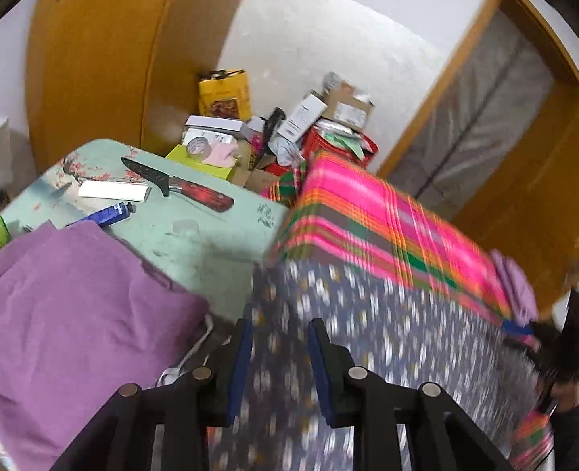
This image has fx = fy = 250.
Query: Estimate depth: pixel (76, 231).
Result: 21.8 cm
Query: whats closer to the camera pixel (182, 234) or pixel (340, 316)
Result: pixel (340, 316)
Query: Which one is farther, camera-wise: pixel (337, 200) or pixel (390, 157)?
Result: pixel (390, 157)
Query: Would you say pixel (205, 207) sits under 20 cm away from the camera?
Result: no
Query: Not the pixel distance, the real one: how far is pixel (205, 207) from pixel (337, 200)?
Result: 21.5 cm
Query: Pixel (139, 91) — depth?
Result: 55.3 cm
